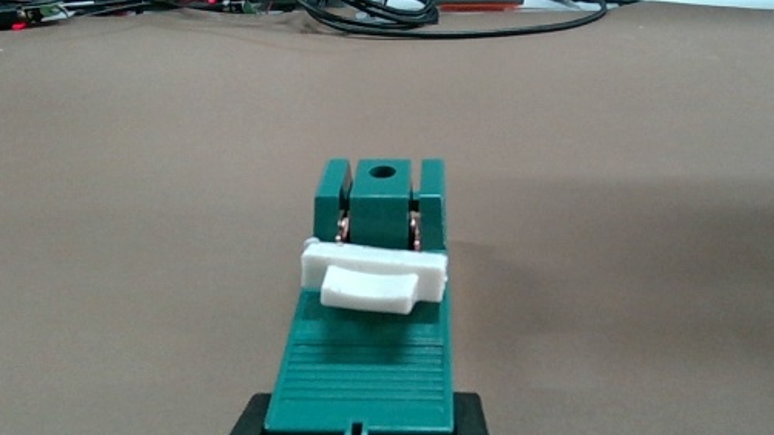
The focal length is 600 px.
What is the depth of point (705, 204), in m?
0.27
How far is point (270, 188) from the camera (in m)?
0.29
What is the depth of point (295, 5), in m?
0.62
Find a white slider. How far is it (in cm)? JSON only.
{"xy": [355, 276], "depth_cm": 15.4}
